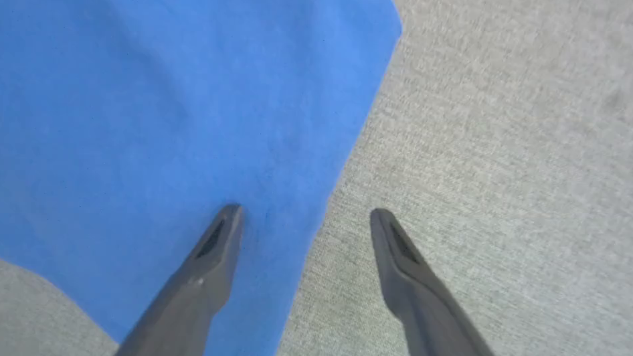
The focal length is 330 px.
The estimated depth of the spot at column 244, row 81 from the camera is 132 mm.
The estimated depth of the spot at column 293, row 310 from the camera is 136 mm.
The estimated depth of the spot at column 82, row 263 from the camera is 138 mm.
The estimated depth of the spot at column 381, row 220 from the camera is 102 mm.
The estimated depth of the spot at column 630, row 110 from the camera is 140 mm.
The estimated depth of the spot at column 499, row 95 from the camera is 138 mm.
